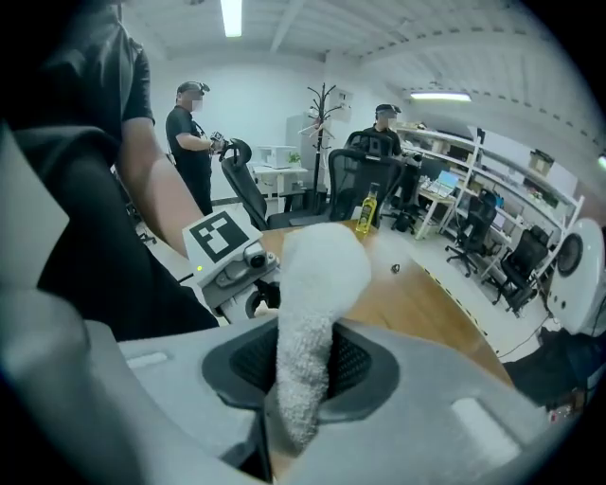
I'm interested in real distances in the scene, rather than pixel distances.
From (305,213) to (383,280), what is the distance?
1.140 metres

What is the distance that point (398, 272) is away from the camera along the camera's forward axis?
16.33 inches

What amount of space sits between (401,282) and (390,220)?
2.636 meters

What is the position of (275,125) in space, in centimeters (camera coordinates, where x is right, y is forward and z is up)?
(-49.3, 202.2, 203.3)

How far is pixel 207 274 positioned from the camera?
0.122 meters

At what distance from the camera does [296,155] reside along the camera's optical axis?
1579mm

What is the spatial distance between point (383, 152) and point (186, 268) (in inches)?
82.45

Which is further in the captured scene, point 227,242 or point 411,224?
point 411,224

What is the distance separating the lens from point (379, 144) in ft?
2.283

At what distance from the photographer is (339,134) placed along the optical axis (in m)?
2.365

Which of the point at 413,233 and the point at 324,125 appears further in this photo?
the point at 413,233

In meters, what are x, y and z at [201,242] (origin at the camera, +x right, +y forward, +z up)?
(-0.107, 0.131, 0.002)

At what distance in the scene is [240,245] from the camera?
146mm

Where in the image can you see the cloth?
(316, 284)

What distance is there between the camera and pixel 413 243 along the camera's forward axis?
6.481 feet

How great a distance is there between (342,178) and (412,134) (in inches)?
139.62

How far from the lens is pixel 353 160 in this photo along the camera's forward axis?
80.4cm

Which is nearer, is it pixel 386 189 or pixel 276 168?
pixel 386 189
